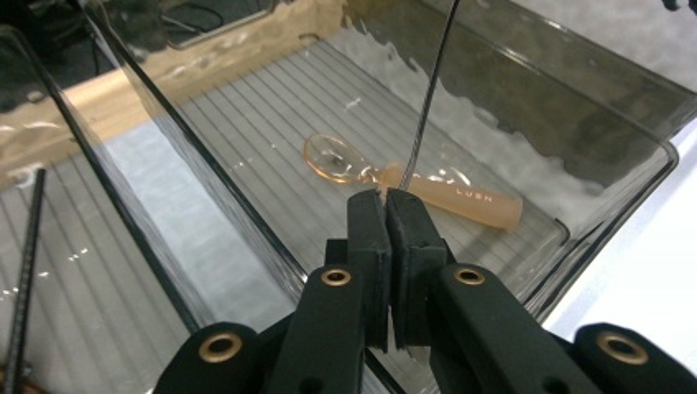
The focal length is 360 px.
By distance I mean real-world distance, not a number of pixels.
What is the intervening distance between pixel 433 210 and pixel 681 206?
16.2 centimetres

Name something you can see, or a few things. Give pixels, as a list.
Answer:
- thin black rod [429, 91]

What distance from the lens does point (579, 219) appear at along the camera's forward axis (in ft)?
0.671

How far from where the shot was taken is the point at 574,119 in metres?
0.175

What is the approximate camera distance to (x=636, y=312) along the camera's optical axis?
18.8 centimetres

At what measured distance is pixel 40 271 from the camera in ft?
0.608

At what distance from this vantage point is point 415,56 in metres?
0.241

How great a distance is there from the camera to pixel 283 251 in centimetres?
11.2

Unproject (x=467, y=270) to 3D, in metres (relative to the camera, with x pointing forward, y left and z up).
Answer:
(0.073, -0.024, -0.015)

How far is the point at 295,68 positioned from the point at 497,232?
19.2 cm

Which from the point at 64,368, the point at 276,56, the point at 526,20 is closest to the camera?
the point at 64,368

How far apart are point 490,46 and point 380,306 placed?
17.1 centimetres

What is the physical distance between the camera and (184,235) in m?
0.200

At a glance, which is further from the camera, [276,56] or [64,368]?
[276,56]

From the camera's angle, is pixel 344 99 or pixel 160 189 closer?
pixel 160 189

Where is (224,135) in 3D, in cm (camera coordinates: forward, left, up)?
(24.2, 8.4, 4.2)

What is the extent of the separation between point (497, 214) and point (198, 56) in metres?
0.227

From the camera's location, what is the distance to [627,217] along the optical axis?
0.416 feet
